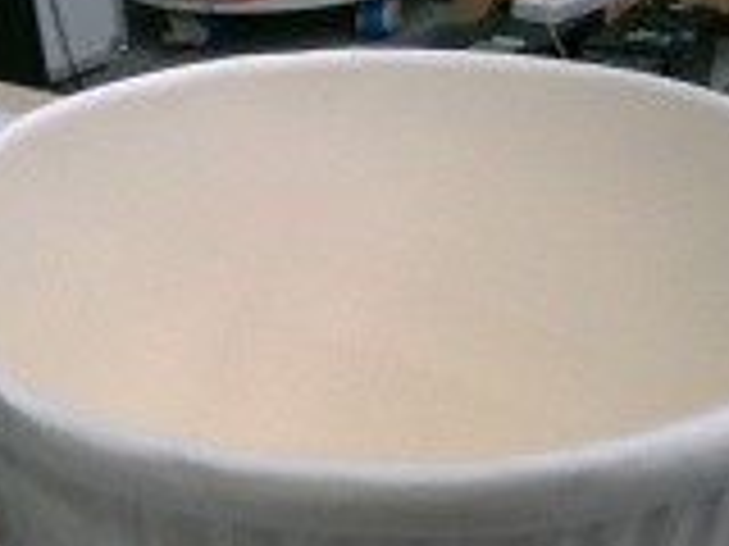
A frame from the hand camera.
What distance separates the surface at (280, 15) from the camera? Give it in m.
3.065 metres or so.
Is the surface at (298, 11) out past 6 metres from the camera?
Nope
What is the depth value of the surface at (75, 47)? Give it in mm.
I'd say 2432 millimetres.
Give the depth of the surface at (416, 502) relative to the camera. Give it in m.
That's 0.051 metres.
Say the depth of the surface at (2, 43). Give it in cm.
Somewhere near 141.6 centimetres.
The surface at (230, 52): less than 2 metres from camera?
Nope
